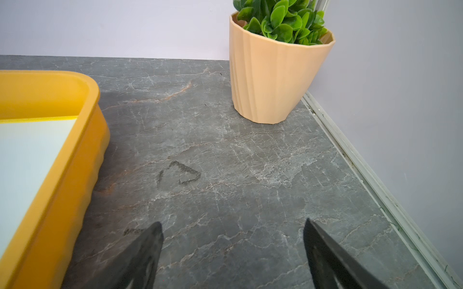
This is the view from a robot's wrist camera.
> Vertical misalignment, gripper frame, to the potted plant @ column 273, row 70: how much and which way? I need it in inches. Count down as positive.
-2.8
> Relative to my fingertips, how far to the side is the potted plant @ column 273, row 70? I need it in inches. Use signs: + is right.
+1.8
> How far forward must the end effector still travel before its fingertips come level with the potted plant @ column 273, row 70? I need it in inches.
5.6
